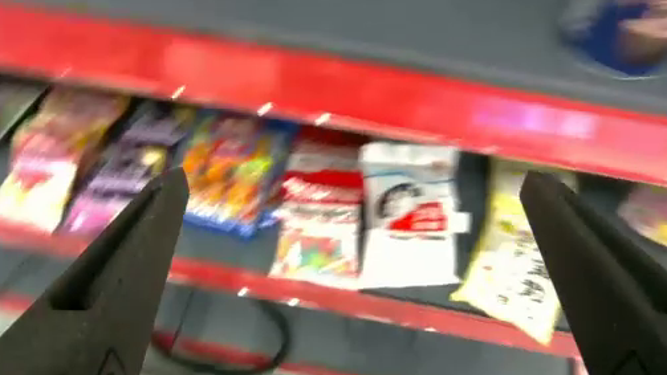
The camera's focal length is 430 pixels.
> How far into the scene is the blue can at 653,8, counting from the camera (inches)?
9.3 inches
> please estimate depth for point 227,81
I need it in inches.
10.7 inches
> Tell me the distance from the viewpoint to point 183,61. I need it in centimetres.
26.7 centimetres
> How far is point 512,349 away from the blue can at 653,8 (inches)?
36.0 inches
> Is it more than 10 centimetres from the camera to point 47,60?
yes
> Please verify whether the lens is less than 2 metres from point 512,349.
yes
